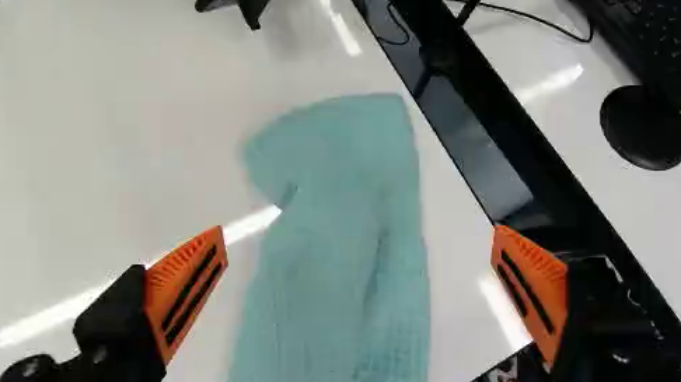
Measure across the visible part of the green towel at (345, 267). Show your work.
Physical size ≈ 13.8 cm
Edge pixels: (259, 261), (426, 274)
Size in pixels = √((426 − 259)² + (274 − 261)²) = 168 px
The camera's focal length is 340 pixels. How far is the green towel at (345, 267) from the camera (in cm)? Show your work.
Depth = focal length × physical size ÷ size in pixels = 340 × 13.8 ÷ 168 = 27.9 cm
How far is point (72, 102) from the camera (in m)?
0.320
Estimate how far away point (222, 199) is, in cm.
29.8
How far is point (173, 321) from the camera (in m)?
0.132
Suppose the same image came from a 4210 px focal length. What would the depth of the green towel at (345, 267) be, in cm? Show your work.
Depth = focal length × physical size ÷ size in pixels = 4210 × 13.8 ÷ 168 = 345.8 cm
